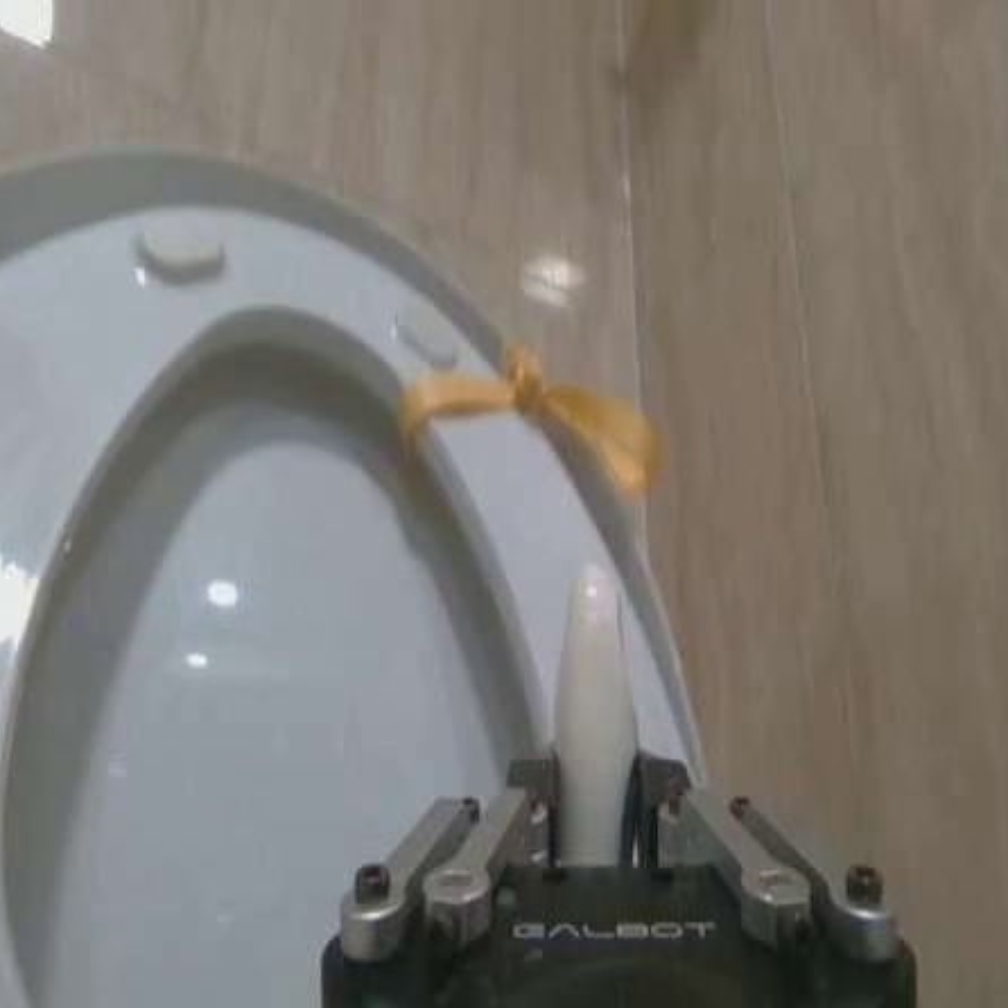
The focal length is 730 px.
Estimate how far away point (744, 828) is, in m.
0.148
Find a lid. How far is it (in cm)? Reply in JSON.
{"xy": [44, 450], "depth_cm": 27.8}
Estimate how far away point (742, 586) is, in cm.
81.8
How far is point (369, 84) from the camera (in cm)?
83.5
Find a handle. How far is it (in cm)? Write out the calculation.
Pixel: (586, 715)
Opposite edges: (554, 716), (636, 716)
Span in pixels = 636 - 554 = 82 px
Real span ≈ 2.1 cm
Distance from the camera = focal length × real span / span in pixels = 730 × 2.1 / 82 = 18.7 cm
